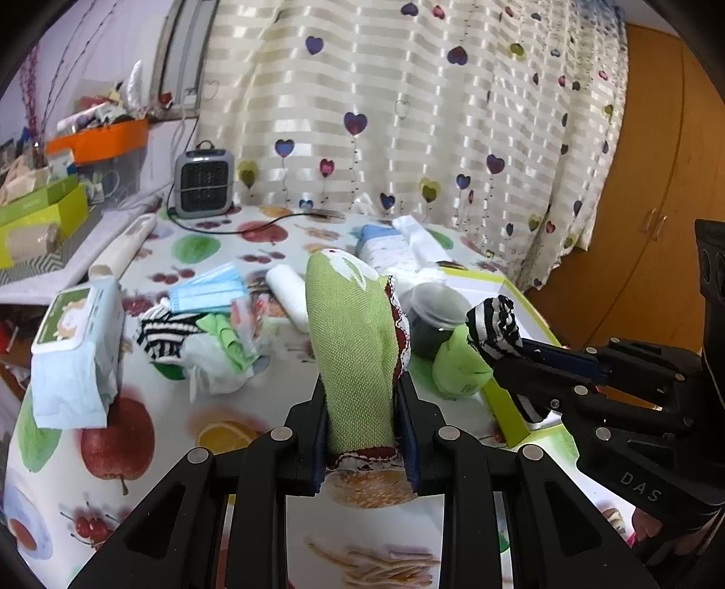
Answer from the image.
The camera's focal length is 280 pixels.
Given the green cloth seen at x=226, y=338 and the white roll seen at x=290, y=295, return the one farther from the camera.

white roll

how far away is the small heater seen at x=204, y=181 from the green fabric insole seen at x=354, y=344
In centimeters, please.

48.9

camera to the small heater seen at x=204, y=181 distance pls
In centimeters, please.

41.4

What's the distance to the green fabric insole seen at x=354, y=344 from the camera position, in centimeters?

10.2

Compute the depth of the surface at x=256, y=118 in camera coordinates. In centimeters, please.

49.9

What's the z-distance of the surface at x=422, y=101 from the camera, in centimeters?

55.7

